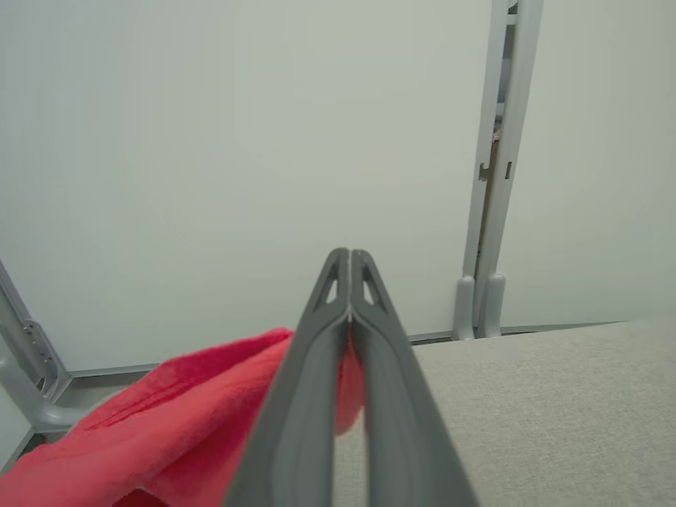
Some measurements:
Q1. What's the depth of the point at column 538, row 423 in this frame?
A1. 32.8cm

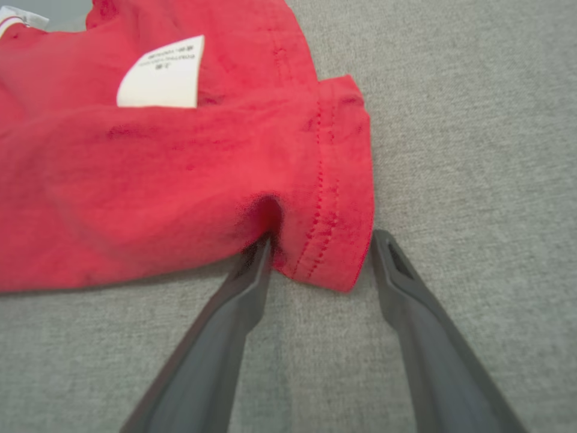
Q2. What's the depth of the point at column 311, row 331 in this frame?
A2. 9.2cm

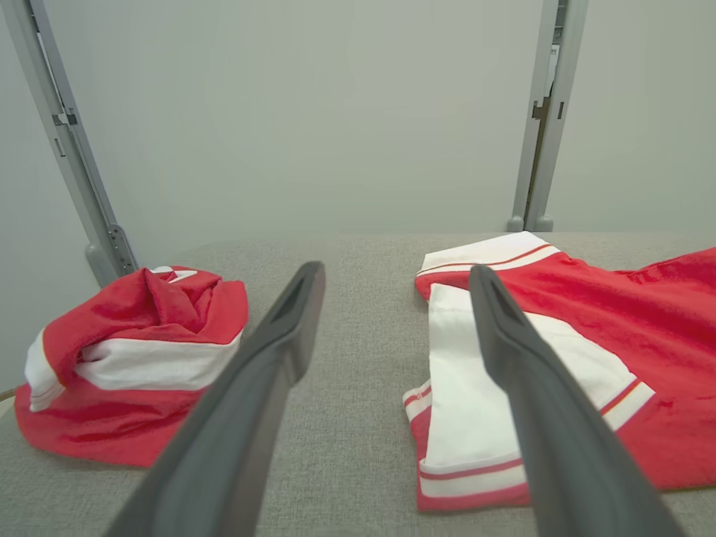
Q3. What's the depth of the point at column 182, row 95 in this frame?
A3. 76.5cm

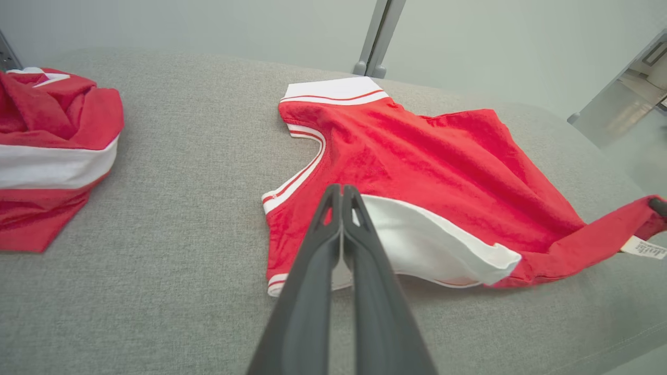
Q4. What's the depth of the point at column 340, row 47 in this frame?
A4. 77.4cm

